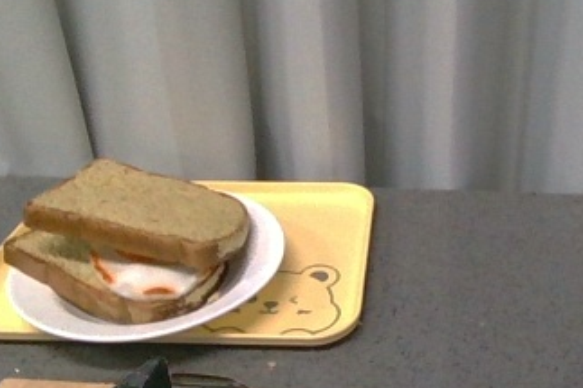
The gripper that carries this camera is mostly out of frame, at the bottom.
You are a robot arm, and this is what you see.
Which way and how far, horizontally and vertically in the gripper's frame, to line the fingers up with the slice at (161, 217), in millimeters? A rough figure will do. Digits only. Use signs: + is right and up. [-175, -188]
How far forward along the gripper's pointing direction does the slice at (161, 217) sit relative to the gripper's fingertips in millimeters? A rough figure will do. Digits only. 368
